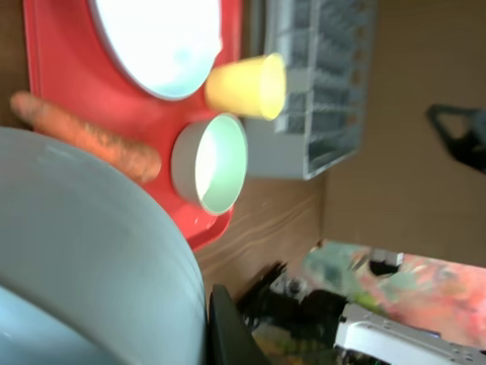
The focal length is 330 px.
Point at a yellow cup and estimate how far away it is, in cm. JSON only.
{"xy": [244, 82], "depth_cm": 37.7}
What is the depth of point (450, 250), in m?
0.872
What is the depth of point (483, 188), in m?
0.798
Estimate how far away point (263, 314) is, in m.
0.597
